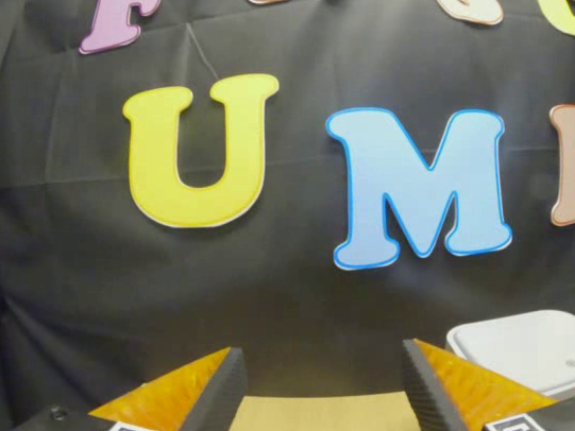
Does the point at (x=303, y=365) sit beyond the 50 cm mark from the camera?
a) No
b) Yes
b)
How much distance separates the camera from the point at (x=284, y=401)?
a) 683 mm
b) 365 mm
a)
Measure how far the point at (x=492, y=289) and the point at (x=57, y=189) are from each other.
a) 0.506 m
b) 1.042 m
b)
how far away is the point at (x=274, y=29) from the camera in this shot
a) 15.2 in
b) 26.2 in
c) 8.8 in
b)
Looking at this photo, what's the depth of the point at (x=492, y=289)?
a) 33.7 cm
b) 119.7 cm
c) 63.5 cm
c)
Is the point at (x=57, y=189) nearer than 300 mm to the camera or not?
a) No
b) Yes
a)
